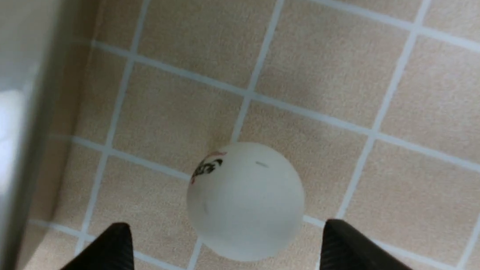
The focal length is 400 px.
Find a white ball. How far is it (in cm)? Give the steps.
Pixel: (245, 189)
Opposite edges: (245, 142), (245, 260)
Size in the image = 260 - 142 = 118 px
Real size ≈ 3.8 cm
Distance = focal length * real size / size in the image = 400 * 3.8 / 118 = 12.9 cm
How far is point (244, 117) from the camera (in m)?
0.152
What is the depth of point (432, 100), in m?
0.142
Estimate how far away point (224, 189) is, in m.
0.120
